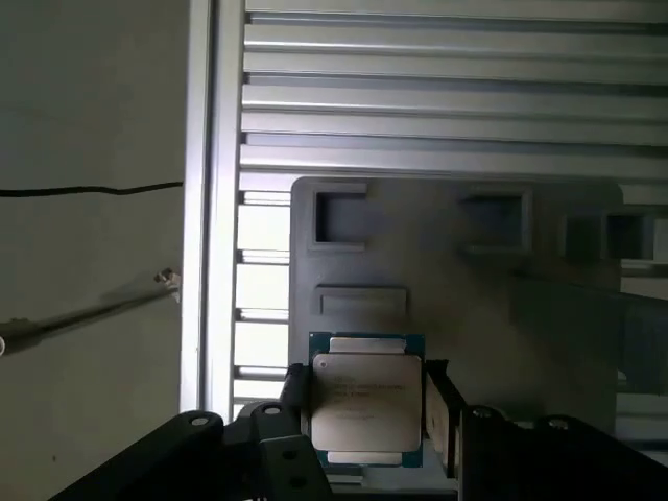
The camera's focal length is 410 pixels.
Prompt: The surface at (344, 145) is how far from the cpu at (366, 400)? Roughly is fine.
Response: Approx. 7 inches.

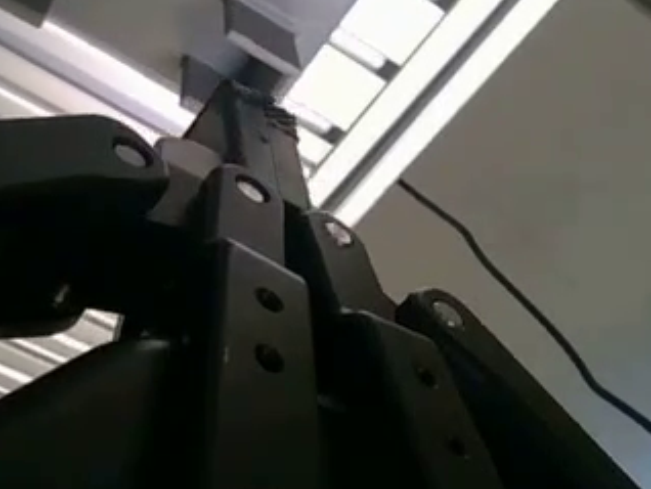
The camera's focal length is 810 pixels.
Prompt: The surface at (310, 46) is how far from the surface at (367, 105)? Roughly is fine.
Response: Approx. 2 inches.

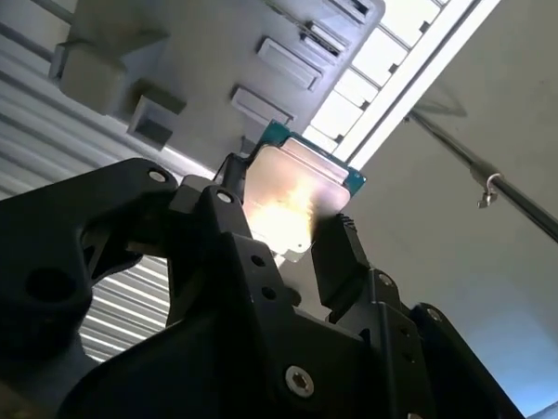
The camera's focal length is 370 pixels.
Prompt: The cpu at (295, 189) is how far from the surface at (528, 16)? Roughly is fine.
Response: Approx. 50 inches.

